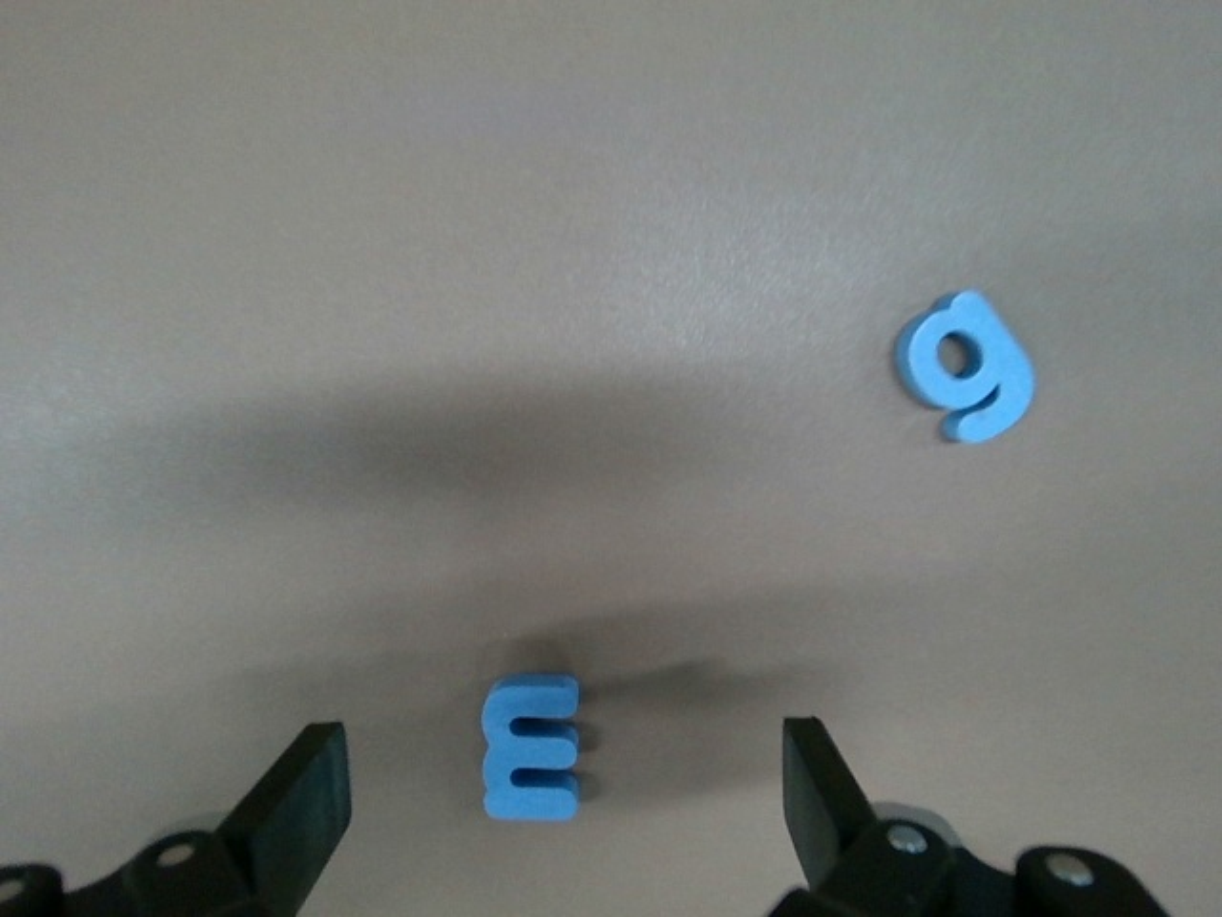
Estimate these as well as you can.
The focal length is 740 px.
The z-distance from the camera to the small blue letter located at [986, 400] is 174 millimeters.
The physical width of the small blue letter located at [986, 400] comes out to 25 millimeters.
